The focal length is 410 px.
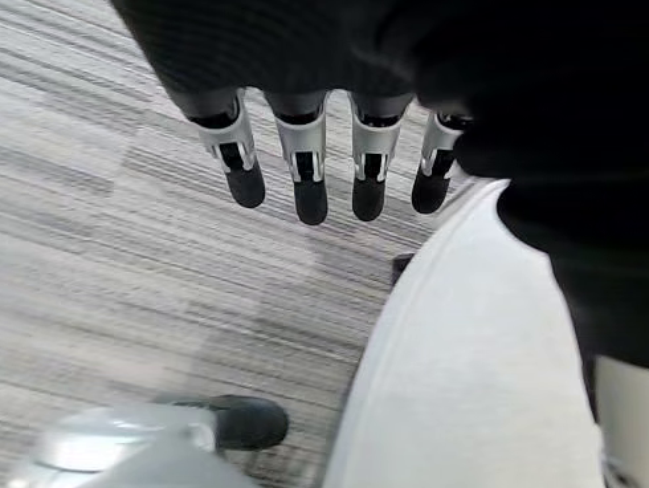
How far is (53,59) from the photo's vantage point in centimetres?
55.6

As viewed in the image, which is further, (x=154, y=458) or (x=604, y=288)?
(x=154, y=458)

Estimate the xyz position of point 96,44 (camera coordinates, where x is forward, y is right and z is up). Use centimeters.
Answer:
(56.7, -29.8, 26.0)

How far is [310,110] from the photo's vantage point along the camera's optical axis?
0.441 feet

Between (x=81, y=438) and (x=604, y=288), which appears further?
(x=81, y=438)

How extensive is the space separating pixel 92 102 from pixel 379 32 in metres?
0.599

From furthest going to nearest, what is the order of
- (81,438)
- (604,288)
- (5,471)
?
(5,471) > (81,438) > (604,288)

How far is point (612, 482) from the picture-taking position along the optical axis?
0.244 feet

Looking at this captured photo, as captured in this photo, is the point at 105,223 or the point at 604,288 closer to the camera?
the point at 604,288

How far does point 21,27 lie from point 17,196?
8.85 inches

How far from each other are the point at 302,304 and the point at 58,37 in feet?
1.535

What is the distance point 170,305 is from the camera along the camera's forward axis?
0.522m

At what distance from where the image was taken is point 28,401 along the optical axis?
479 millimetres

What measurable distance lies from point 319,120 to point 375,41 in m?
0.090

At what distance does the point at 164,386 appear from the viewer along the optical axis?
50.2 cm

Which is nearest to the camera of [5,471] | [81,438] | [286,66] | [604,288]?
[604,288]

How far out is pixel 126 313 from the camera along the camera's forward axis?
0.513m

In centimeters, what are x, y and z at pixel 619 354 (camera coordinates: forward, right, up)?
(6.1, 4.5, -1.7)

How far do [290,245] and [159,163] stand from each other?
19.9cm

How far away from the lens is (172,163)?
55.3 cm

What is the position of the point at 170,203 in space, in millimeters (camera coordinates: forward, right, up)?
(544, -199, 51)

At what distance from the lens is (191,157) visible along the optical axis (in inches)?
21.96

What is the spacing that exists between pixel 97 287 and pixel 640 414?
55.8cm
